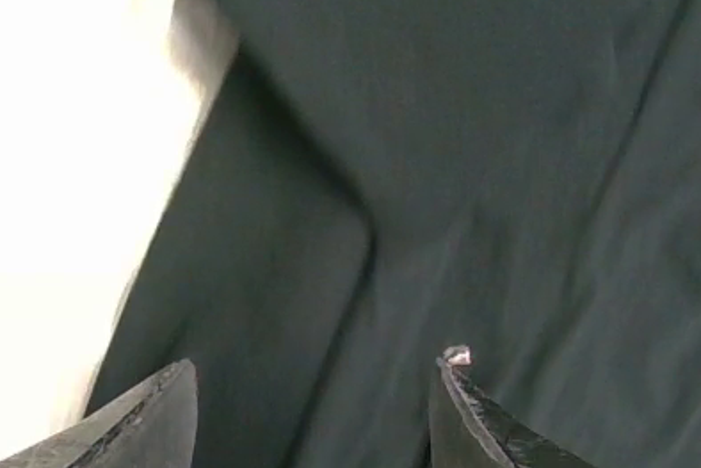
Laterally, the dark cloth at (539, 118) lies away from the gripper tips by 7 cm to the right.
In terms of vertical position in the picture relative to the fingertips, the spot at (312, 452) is further down.
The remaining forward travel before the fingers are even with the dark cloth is 10 cm.
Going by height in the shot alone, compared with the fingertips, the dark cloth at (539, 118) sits higher.
